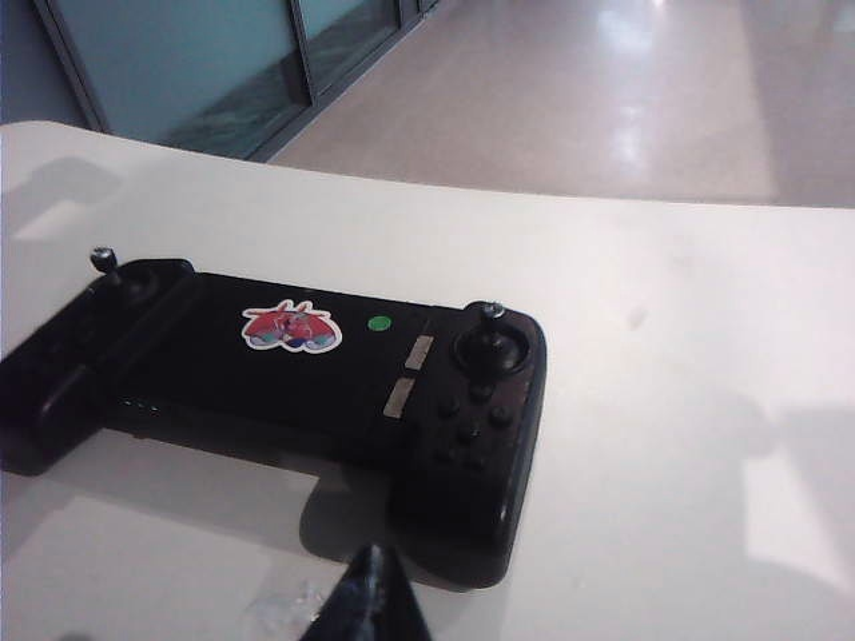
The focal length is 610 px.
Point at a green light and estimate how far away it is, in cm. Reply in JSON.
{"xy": [378, 323], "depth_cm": 26.2}
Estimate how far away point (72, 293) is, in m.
0.34
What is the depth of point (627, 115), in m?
2.07
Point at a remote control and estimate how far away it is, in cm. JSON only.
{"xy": [422, 394], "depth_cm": 21.6}
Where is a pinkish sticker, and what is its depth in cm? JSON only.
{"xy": [301, 327], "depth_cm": 26.4}
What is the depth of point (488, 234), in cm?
36.0
